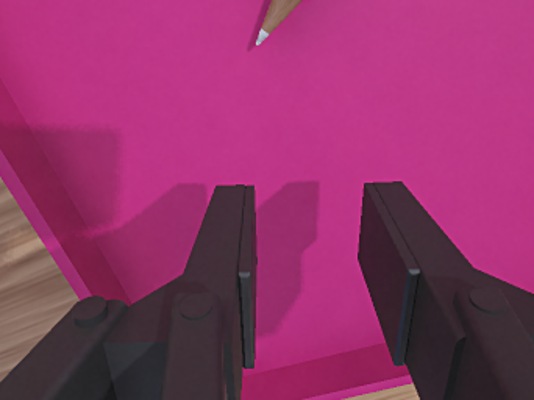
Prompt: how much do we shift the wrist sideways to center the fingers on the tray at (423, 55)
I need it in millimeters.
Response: 35 mm right

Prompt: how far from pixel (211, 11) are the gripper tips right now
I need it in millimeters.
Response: 63 mm

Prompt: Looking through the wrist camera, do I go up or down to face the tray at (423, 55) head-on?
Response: up

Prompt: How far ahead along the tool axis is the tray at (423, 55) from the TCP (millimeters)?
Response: 30 mm

